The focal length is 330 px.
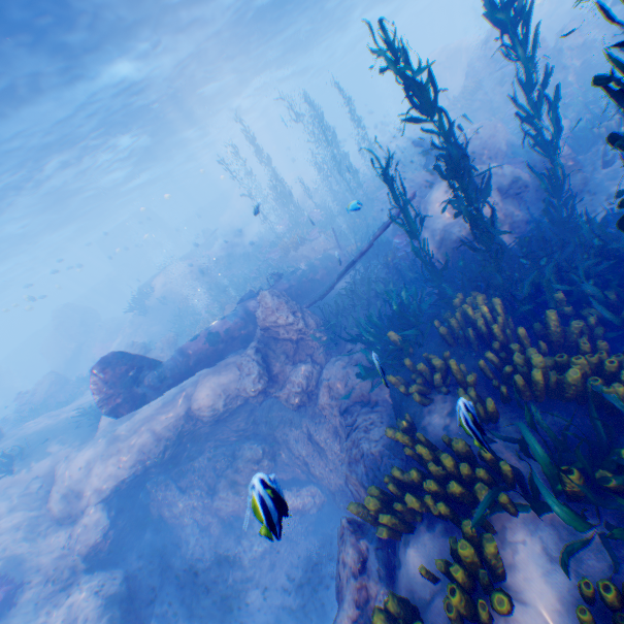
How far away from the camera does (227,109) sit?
35.5 metres

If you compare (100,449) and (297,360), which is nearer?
(297,360)

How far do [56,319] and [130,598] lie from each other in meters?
31.7

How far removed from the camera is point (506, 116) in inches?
641

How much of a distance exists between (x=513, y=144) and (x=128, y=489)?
2084 centimetres

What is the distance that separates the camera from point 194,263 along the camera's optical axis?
91.9ft

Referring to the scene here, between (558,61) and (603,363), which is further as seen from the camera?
(558,61)

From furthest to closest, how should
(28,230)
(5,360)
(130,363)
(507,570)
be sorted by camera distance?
(5,360) → (28,230) → (130,363) → (507,570)

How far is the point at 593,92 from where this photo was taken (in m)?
13.0

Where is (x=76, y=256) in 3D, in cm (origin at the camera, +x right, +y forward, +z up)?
(-4709, 6570, 1119)

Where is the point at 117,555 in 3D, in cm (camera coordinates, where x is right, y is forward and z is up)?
(-653, 1112, -814)

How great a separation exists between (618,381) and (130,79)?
903 inches

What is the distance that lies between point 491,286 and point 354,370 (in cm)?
376

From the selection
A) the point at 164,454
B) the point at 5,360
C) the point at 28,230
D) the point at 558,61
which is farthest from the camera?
the point at 5,360

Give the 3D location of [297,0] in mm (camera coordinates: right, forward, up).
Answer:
(-952, 21353, 20393)

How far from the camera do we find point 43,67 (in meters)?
12.5

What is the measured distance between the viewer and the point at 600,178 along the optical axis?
9873mm

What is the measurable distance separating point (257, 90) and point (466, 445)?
1645 inches

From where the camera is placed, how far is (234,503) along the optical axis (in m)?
11.7

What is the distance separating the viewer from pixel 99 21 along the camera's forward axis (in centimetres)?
1212

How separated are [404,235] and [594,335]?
7.44 meters

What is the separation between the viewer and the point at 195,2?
14.7 metres

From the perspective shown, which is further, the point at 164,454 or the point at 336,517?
the point at 336,517
